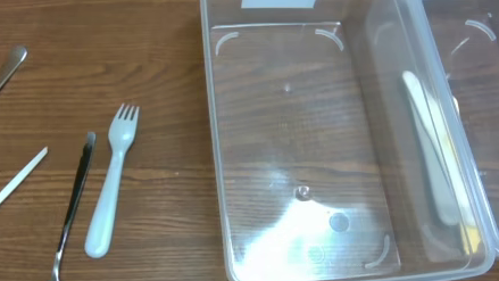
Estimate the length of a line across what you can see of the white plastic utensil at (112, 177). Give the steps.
Physical size ≈ 15.7 cm
Edges: (95, 257), (128, 104)
Size in the image = √((128 − 95)² + (257 − 104)²) = 157 px
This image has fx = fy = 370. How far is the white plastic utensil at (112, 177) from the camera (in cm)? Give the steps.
Depth = focal length × physical size / size in the image = 370 × 15.7 / 157 = 37.0 cm
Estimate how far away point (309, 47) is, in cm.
41.7
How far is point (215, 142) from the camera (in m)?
0.359
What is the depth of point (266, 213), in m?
0.350
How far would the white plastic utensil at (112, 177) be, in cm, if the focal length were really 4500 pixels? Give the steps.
Depth = focal length × physical size / size in the image = 4500 × 15.7 / 157 = 450.0 cm
